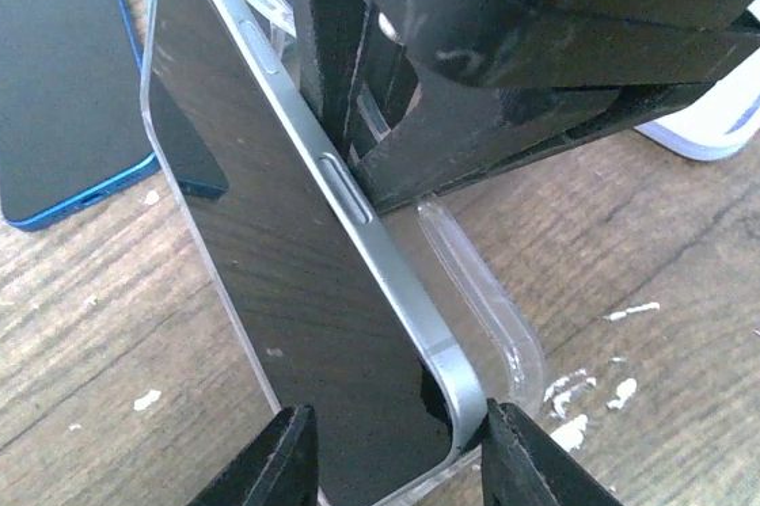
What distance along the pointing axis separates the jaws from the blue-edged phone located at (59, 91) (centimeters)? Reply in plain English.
Along the gripper's pointing direction, the blue-edged phone located at (59, 91) lies ahead of the fingertips by 16.5 cm.

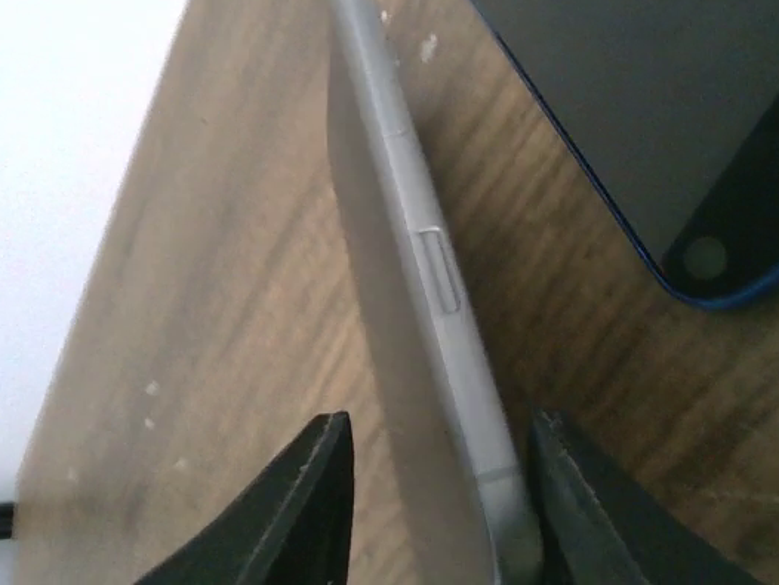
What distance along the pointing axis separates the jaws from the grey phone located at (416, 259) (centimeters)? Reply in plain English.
Along the gripper's pointing direction, the grey phone located at (416, 259) lies ahead of the fingertips by 1.6 cm.

